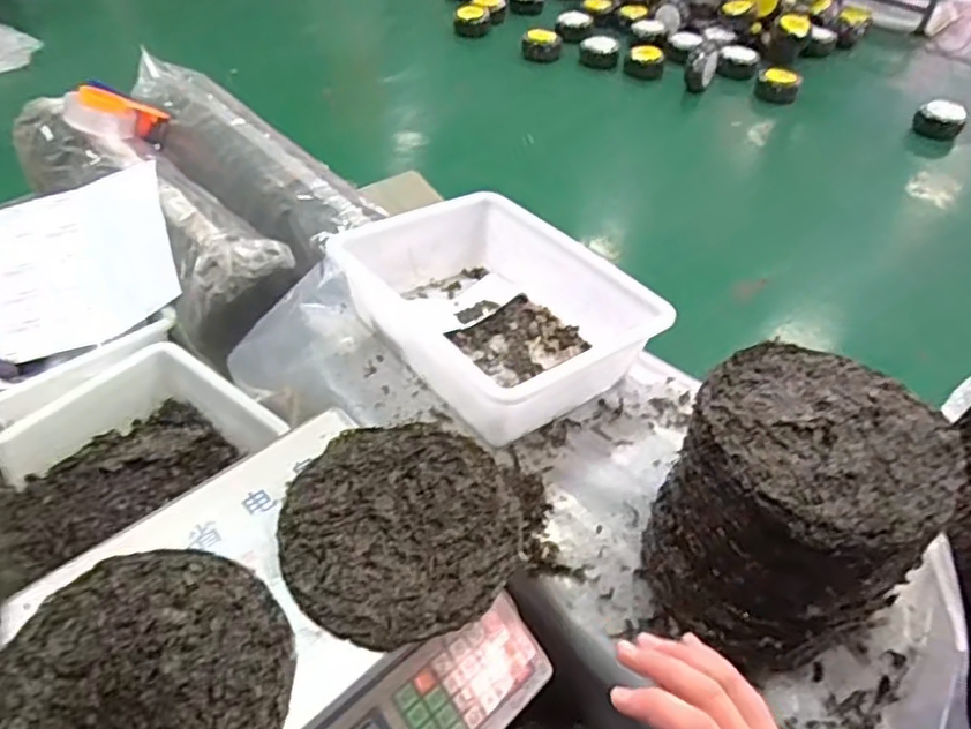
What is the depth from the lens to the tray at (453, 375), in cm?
88.2
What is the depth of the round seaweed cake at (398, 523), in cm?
57.9
